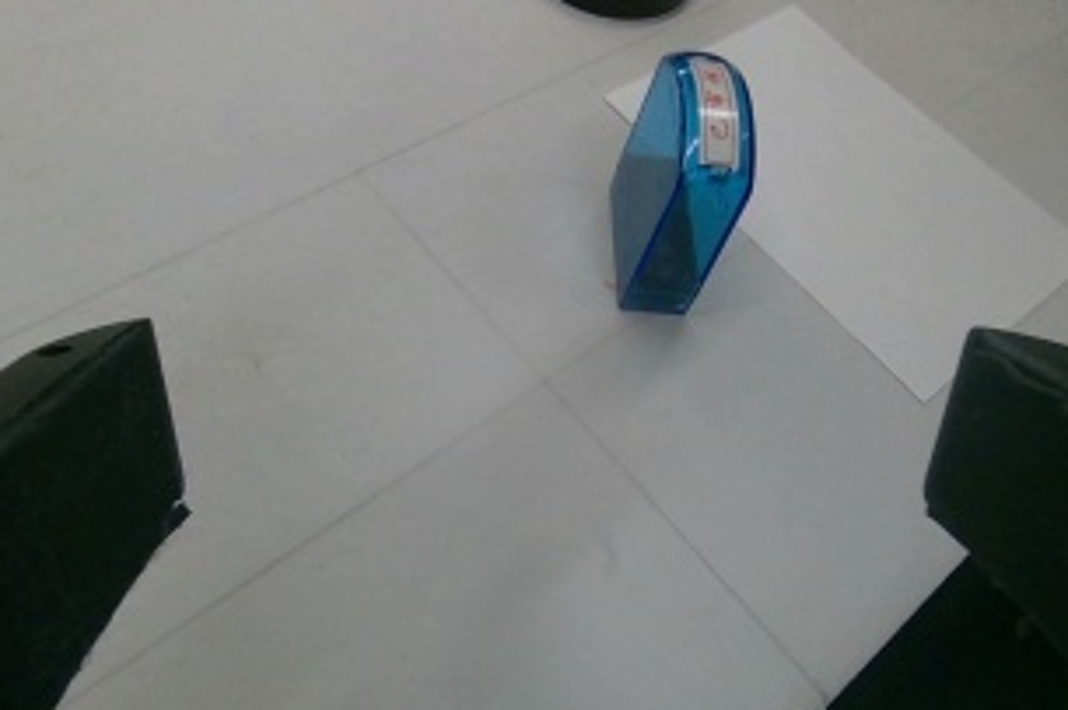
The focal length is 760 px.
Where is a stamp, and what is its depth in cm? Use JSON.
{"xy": [681, 187], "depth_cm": 18.5}
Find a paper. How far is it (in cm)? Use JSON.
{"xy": [880, 211], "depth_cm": 26.0}
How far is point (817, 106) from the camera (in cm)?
28.1
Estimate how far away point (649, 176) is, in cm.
20.7
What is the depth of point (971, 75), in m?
0.301
